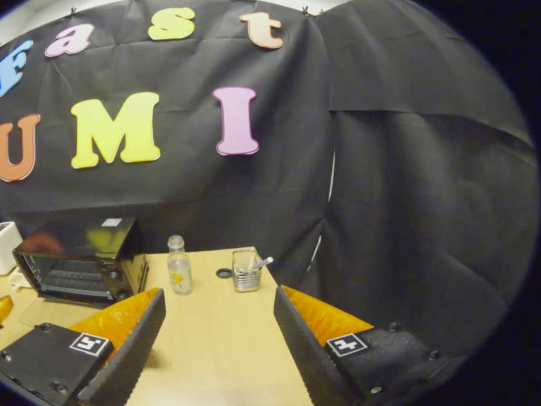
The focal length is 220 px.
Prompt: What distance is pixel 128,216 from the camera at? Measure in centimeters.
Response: Somewhere near 67.4 cm.

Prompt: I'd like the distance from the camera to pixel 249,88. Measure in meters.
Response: Somewhere near 0.704 m.

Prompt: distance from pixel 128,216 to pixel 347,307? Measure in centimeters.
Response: My estimate is 99.3 cm.

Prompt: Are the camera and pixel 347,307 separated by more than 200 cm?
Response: No

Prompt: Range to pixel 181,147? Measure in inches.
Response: Estimated at 27.0 in.

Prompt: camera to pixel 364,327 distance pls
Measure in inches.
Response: Its depth is about 3.5 in.

